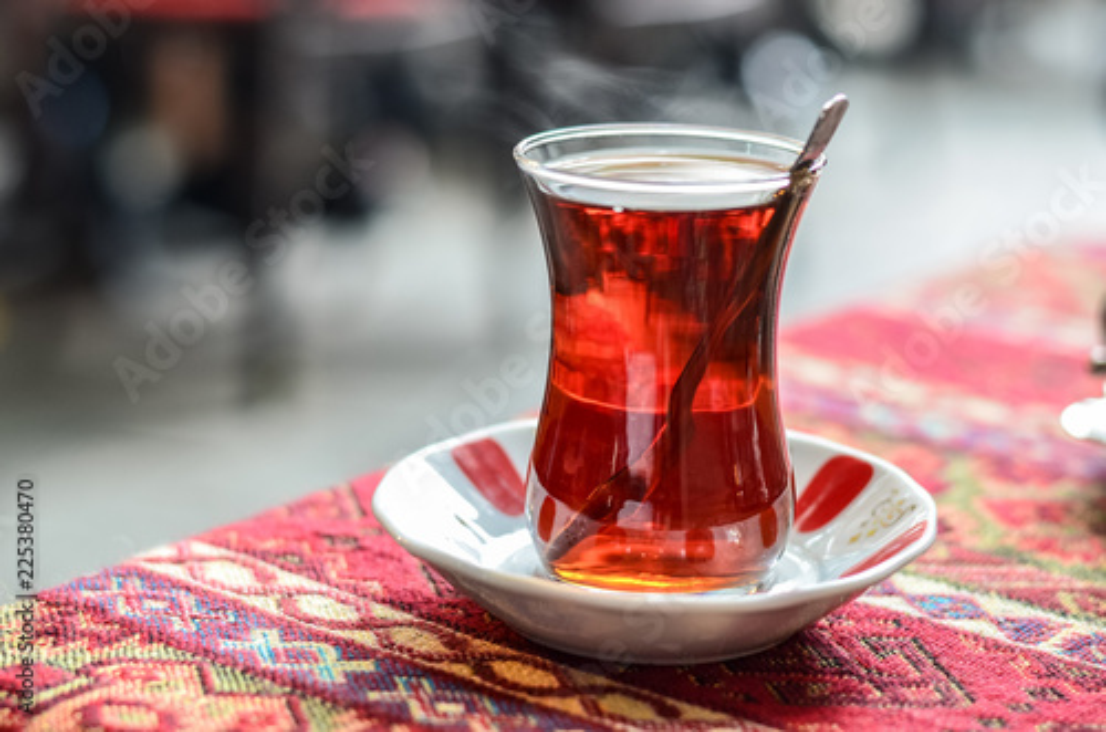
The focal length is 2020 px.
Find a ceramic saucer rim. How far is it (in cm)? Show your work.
Pixel: (651, 600)
Opposite edges: (381, 525), (916, 556)
Size in the image = √((916 − 381)² + (556 − 525)²) = 536 px
Real size ≈ 9.8 cm
Distance from the camera = focal length × real size / size in the image = 2020 × 9.8 / 536 = 36.9 cm
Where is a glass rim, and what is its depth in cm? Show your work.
Pixel: (655, 131)
Opposite edges: (514, 153), (823, 160)
Size in the image = √((823 − 514)² + (160 − 153)²) = 309 px
Real size ≈ 6.0 cm
Distance from the camera = focal length × real size / size in the image = 2020 × 6.0 / 309 = 39.2 cm
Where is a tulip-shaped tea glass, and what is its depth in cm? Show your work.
Pixel: (662, 354)
Opposite edges: (658, 589), (662, 124)
Size in the image = √((662 − 658)² + (589 − 124)²) = 465 px
Real size ≈ 9.0 cm
Distance from the camera = focal length × real size / size in the image = 2020 × 9.0 / 465 = 39.1 cm
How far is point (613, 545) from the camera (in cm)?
39.4
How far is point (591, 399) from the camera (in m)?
0.400
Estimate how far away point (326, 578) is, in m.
0.430
